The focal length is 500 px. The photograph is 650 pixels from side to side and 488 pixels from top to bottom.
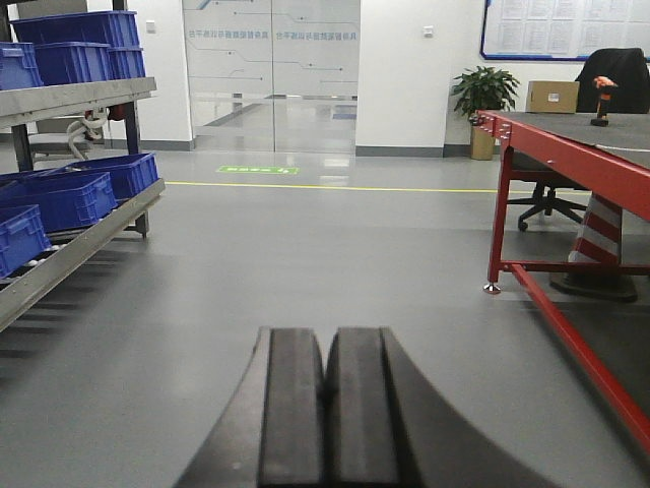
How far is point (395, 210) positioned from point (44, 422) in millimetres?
2518

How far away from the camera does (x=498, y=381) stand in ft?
5.534

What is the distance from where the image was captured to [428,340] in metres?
1.931

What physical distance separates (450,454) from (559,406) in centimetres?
174.1

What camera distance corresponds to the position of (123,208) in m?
2.259

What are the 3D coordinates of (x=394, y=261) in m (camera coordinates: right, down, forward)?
(0.365, 0.180, 2.656)

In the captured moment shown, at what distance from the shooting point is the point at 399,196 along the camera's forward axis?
3890mm

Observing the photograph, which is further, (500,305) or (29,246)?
(500,305)

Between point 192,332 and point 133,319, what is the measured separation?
287mm

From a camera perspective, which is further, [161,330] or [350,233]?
[350,233]

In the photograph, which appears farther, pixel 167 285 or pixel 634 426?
pixel 167 285

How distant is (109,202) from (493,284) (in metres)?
1.782

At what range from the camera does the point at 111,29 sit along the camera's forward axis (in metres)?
2.254

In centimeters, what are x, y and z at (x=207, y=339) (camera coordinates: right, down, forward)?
(-45.2, 42.6, 192.4)

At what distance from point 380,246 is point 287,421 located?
2795 mm

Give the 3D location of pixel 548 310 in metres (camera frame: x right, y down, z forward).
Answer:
(0.834, 0.309, 1.889)

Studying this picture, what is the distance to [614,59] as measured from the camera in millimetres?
3004

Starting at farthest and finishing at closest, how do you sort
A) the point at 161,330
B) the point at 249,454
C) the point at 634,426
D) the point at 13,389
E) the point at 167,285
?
the point at 167,285
the point at 161,330
the point at 13,389
the point at 634,426
the point at 249,454

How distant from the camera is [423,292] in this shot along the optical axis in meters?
2.310

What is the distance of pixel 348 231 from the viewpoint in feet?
10.242

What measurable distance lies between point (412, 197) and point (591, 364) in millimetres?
2342

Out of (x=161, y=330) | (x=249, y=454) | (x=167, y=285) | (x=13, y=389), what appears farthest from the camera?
(x=167, y=285)

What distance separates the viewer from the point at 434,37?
5175mm
